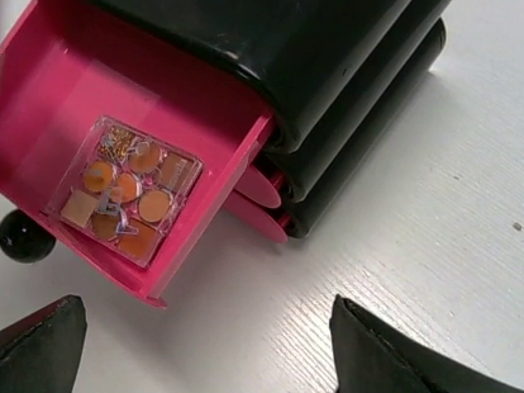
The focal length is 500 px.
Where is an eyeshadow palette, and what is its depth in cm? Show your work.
Location: (124, 189)
Opposite edges: (96, 240), (153, 138)
Span in pixels = √((153 − 96)² + (240 − 138)²) = 117 px
Physical span ≈ 6.5 cm
Distance from the camera = focal length × physical span / span in pixels = 500 × 6.5 / 117 = 27.8 cm
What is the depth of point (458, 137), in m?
0.39
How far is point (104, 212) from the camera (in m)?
0.27
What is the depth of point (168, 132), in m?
0.28
